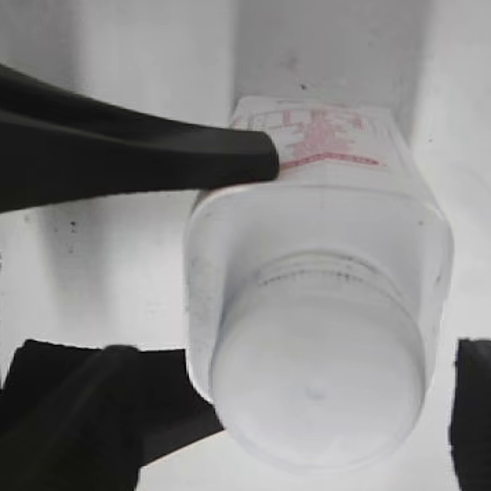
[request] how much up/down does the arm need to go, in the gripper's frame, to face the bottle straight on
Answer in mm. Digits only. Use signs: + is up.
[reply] +20
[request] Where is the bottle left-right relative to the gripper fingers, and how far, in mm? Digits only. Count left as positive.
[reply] -4
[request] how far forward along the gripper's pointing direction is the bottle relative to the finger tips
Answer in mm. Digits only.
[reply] 11
